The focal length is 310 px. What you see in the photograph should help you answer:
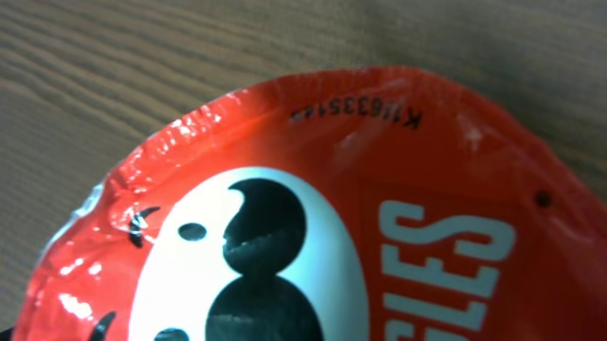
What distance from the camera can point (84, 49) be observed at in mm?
173

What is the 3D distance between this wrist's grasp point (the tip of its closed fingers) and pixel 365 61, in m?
0.114

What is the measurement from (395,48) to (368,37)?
16 mm

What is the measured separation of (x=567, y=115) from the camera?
0.462ft

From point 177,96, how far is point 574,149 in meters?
0.190

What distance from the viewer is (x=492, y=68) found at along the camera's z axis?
5.92 inches

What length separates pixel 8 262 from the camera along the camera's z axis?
14.0 cm

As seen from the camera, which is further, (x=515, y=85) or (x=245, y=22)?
(x=245, y=22)

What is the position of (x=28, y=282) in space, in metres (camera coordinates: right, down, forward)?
(-0.124, 0.050, 0.137)

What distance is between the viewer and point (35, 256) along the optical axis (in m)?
0.140

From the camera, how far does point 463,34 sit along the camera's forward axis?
0.516ft

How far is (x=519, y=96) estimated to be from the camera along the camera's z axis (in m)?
0.145

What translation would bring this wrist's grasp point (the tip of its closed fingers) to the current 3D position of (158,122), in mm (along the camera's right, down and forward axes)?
(-74, -58, 61)

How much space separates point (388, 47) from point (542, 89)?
7.6 cm

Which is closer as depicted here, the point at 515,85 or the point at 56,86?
the point at 515,85

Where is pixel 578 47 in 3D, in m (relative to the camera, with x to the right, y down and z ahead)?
(0.134, -0.061, 0.150)

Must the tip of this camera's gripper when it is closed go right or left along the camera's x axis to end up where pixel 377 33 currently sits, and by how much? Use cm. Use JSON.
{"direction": "right", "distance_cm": 3.8}

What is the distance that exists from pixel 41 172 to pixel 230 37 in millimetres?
119

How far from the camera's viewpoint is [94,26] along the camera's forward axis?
0.582 feet

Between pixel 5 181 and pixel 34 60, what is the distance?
72 millimetres

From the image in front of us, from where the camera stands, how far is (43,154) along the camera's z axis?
0.510ft

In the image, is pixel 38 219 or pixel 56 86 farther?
pixel 56 86

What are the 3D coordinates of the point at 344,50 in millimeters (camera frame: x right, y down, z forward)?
(20, -63, 160)

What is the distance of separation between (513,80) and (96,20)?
9.07 inches
